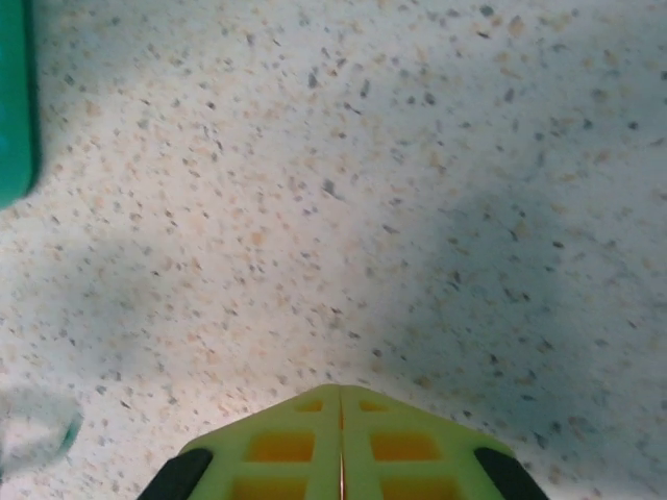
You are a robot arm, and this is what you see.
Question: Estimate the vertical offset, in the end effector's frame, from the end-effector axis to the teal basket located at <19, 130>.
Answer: 48 mm up

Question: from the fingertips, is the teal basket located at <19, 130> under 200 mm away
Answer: Yes

